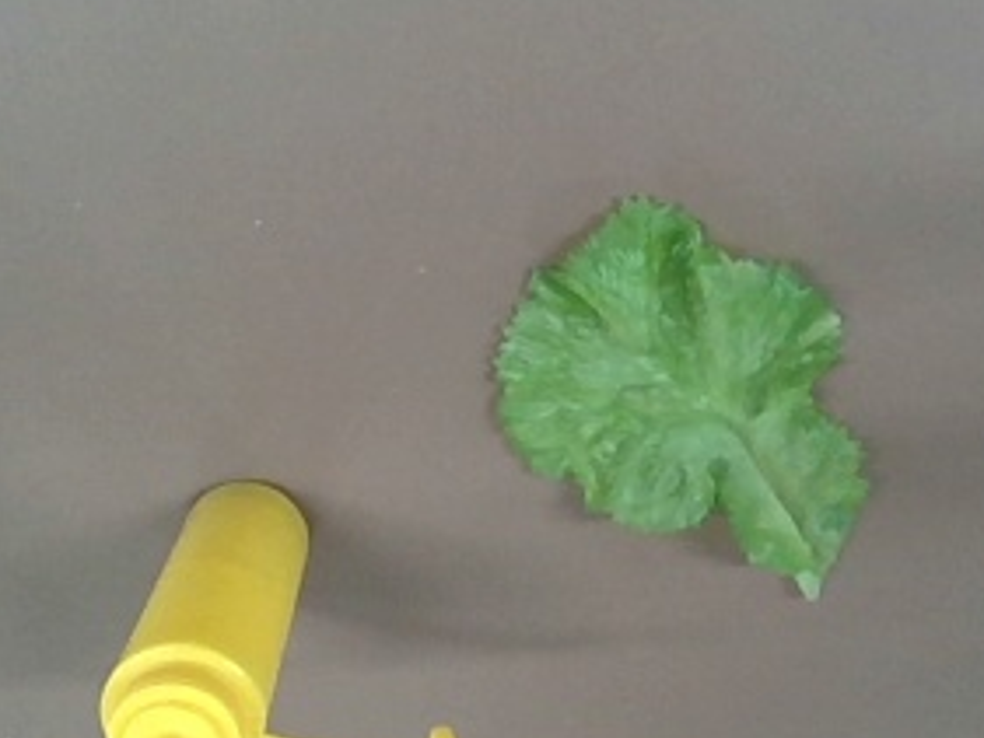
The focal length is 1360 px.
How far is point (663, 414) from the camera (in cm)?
49.8
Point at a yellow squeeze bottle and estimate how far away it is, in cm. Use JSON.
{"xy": [194, 676], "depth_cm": 38.3}
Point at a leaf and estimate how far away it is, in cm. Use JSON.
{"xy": [660, 362], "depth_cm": 49.4}
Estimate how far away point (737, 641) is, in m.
0.547
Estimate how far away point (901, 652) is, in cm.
55.0
